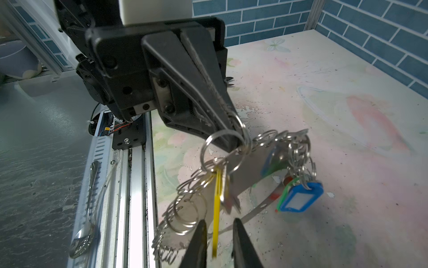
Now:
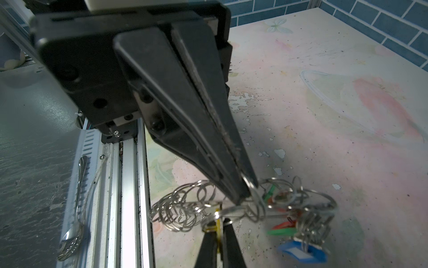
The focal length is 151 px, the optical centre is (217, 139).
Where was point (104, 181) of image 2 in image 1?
[114, 185]
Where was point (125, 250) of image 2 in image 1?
[132, 250]
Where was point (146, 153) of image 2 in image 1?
[153, 159]
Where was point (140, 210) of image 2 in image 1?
[147, 212]
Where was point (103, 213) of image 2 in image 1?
[112, 215]
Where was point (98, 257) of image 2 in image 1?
[107, 256]
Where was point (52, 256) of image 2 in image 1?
[64, 254]
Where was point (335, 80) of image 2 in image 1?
[329, 97]
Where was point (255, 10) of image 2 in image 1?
[256, 31]
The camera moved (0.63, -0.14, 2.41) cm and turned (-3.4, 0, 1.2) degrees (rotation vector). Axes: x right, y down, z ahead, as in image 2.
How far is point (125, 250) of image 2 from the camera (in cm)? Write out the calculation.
In image 1: (132, 250)
Lens distortion: small, but non-square pixels can throw off triangulation
Depth ≈ 22.4 cm
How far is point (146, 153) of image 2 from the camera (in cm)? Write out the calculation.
In image 1: (153, 159)
Lens distortion: small
Corrected for the turn = (153, 159) rotated by (3.4, 0, -1.2) degrees = (154, 151)
Disparity in x = 154 − 146 = 8 px, too small to triangulate
Depth ≈ 31.4 cm
